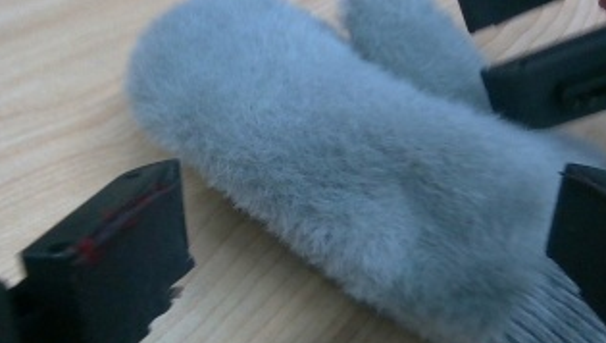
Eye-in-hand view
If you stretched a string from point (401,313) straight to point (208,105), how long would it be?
The 3D distance between point (401,313) and point (208,105) comes to 0.088 meters.
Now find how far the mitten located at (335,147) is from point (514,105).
distance from point (514,105) to the mitten located at (335,147) is roughly 0.054 meters
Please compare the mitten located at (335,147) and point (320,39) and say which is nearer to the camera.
Of the mitten located at (335,147) and point (320,39), the one in front from the camera's view is the mitten located at (335,147).
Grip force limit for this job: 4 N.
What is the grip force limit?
4 N.
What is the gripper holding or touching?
It isn't clearly gripping anything, though a fuzzy grey mitten lies between its jaws.
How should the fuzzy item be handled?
Grip it gently; it's soft and can deform.
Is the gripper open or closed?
It is open.
